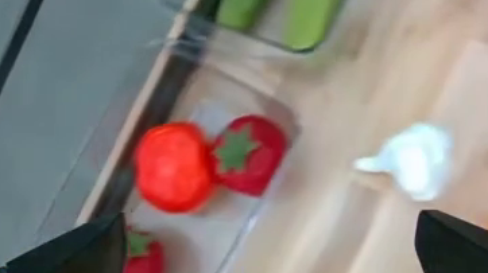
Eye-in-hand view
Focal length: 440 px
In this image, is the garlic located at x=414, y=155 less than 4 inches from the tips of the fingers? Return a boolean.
false
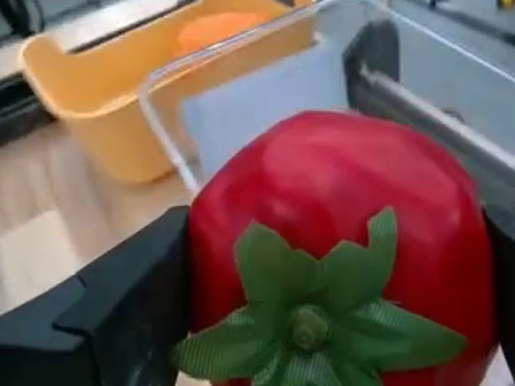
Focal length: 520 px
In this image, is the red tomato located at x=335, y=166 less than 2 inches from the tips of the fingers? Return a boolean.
true
